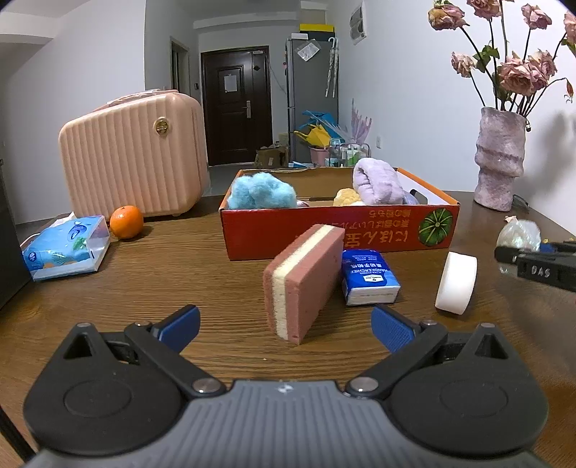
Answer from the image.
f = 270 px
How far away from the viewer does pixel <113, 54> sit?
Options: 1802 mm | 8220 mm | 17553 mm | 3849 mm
1802 mm
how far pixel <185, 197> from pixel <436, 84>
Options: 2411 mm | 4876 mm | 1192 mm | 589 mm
1192 mm
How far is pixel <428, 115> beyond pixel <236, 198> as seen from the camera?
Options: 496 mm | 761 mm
761 mm
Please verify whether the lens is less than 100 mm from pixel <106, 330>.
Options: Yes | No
No
